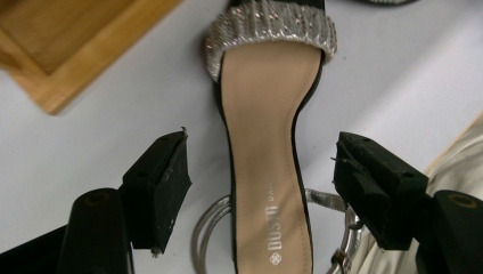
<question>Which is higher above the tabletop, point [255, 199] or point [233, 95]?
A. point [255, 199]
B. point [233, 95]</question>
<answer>A.</answer>
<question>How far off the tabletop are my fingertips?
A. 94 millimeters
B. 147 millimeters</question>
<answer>A.</answer>
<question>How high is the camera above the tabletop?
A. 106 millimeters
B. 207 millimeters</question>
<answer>B.</answer>
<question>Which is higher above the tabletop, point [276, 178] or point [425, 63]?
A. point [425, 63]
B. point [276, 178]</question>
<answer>B.</answer>
